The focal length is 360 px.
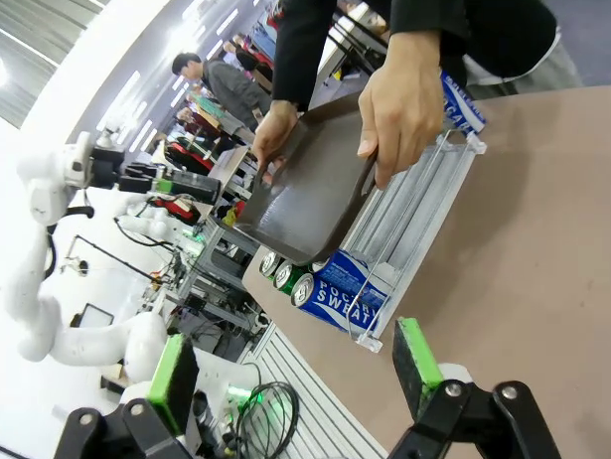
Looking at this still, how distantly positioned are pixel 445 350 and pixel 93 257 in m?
2.799

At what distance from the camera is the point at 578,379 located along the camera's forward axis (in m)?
0.255

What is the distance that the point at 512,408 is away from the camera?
88mm

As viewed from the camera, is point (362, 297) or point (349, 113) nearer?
point (362, 297)

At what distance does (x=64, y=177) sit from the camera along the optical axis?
0.593 metres

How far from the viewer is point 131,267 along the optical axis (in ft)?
8.669

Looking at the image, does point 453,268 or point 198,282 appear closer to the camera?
point 453,268

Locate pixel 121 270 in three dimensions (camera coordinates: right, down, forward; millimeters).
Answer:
(-1447, 318, 2582)

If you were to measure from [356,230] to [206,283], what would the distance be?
2427mm

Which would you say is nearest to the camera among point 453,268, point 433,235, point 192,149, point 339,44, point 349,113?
point 453,268

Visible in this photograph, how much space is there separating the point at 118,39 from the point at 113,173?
373.1 cm

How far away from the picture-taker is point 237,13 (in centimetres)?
409.9

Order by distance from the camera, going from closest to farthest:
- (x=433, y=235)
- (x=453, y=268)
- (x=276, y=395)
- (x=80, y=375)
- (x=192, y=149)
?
(x=453, y=268)
(x=433, y=235)
(x=276, y=395)
(x=80, y=375)
(x=192, y=149)

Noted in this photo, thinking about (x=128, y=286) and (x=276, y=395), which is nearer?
(x=276, y=395)

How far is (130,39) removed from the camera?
10.922 ft

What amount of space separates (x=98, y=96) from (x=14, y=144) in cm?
112.9

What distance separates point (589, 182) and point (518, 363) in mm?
237

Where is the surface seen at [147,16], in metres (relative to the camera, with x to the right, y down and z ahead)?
(-1.791, -2.424, 3.325)

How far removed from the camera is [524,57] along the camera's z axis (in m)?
0.563

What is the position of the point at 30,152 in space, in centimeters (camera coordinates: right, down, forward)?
(-55.1, -15.7, 56.2)

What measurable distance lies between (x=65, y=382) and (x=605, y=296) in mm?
3782

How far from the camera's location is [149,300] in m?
2.618

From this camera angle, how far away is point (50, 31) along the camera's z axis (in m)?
2.821
